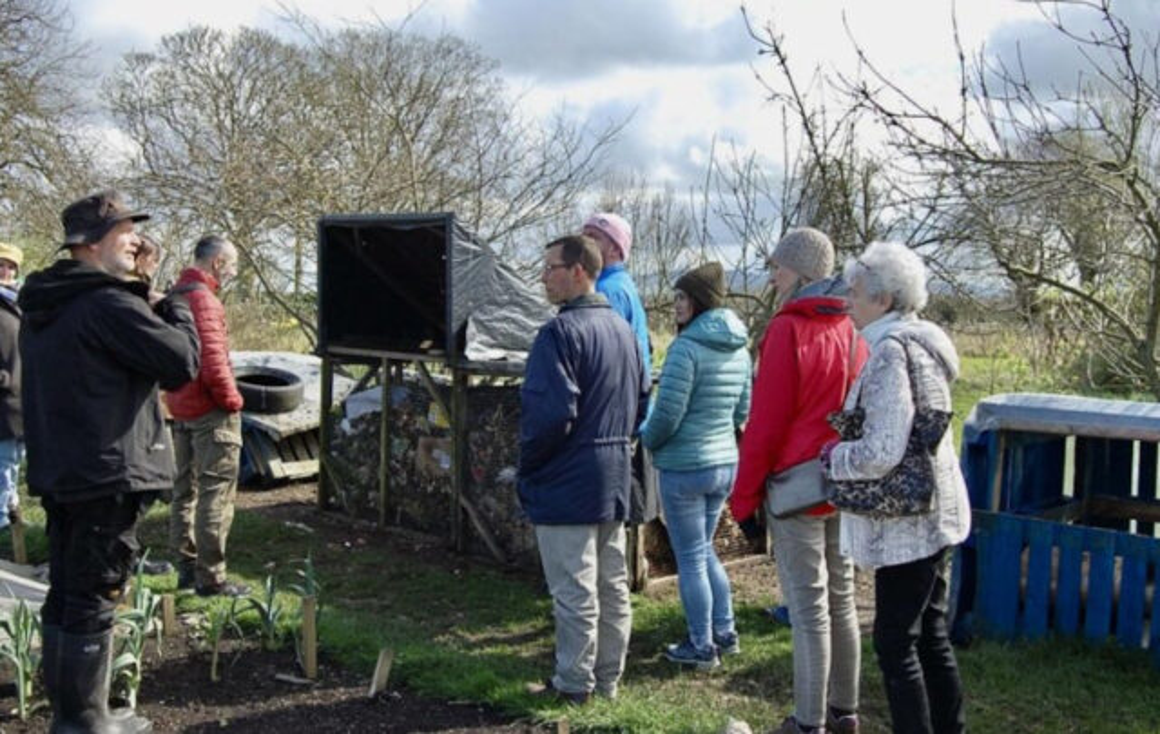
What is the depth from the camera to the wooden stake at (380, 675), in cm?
439.1
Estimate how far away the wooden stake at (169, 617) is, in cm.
509.0
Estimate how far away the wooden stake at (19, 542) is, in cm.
680.9
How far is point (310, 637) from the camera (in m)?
4.617
